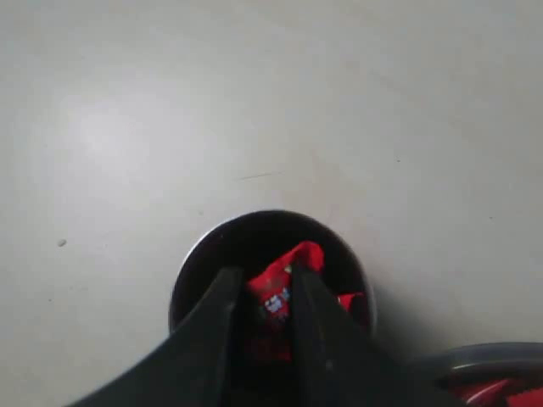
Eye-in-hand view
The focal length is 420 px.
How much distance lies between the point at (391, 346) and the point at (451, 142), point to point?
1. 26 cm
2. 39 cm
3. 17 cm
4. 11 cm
4.
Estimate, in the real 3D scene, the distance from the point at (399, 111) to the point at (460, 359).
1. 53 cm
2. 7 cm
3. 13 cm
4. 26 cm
3.
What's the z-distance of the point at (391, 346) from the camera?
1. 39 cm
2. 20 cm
2.
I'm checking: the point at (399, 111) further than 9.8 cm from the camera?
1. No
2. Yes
2.
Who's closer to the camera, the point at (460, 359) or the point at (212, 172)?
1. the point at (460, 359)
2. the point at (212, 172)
1.
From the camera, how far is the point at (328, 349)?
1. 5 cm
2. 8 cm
2.
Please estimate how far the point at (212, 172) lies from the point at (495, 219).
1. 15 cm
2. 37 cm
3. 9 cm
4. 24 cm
1.
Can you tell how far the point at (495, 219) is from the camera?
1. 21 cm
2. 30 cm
1.
